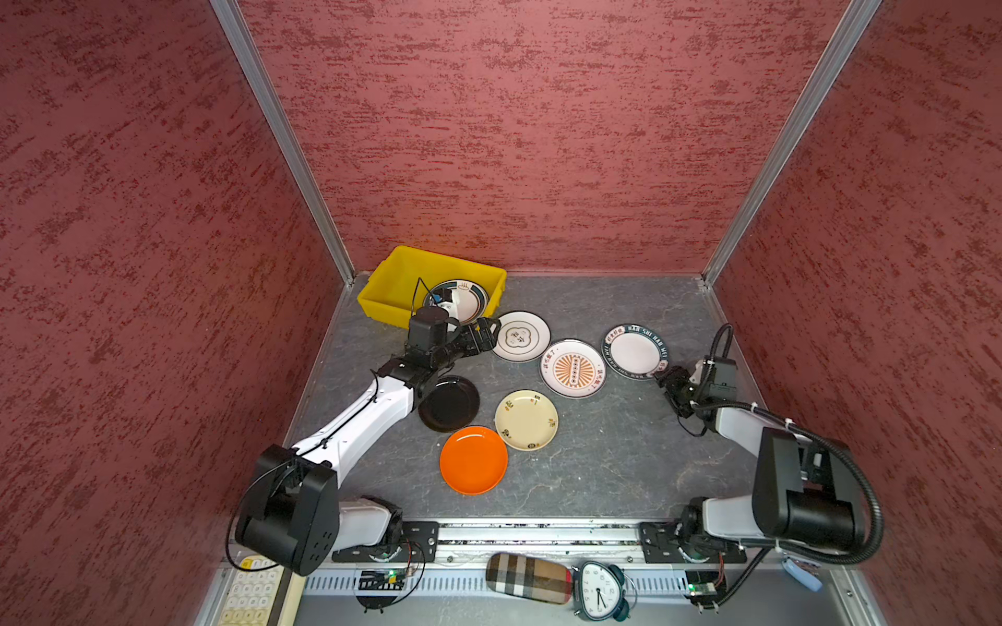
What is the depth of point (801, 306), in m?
0.89
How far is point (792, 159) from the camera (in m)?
0.94
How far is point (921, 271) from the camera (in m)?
0.63
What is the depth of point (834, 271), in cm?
80.9
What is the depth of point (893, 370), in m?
0.67
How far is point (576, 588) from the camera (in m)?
0.67
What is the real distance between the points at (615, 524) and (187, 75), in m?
1.17
